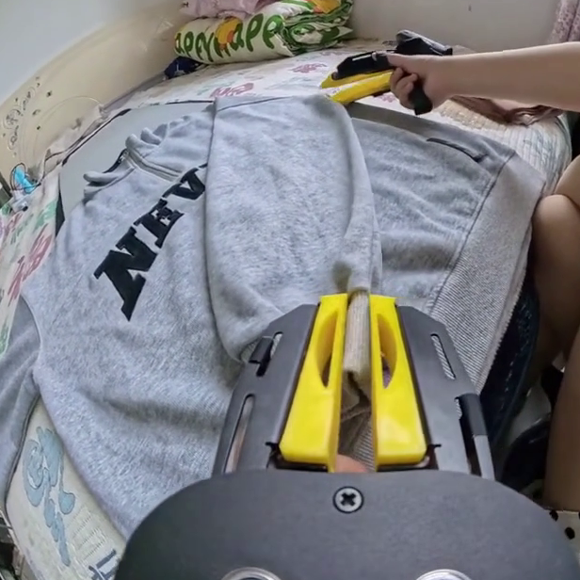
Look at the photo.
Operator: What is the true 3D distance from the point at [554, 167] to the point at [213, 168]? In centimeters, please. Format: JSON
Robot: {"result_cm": 69.8}
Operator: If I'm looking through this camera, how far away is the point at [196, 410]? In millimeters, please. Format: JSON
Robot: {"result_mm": 219}
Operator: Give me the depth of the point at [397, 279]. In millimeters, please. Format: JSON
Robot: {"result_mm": 232}
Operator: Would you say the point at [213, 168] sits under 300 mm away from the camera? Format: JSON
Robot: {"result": false}
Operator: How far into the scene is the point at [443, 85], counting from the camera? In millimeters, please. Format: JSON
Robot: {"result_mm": 290}
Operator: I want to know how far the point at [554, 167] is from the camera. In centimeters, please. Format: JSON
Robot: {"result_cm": 34.1}
